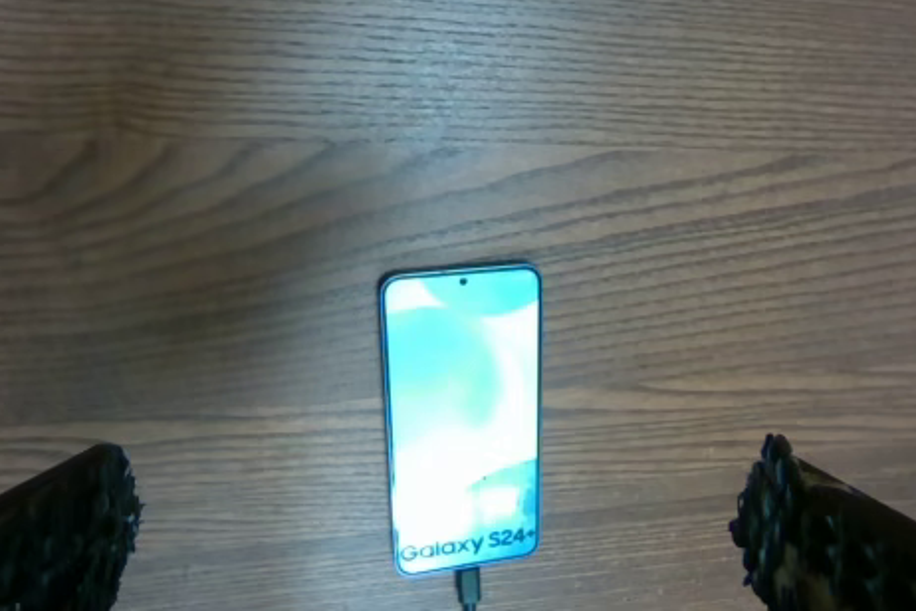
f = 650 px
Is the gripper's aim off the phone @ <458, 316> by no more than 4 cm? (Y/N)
N

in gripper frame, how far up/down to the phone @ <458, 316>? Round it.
It's 0.08 m down.

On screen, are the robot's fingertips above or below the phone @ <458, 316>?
In the photo, the robot's fingertips are below the phone @ <458, 316>.

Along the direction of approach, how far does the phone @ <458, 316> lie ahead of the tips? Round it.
The phone @ <458, 316>: 0.18 m.

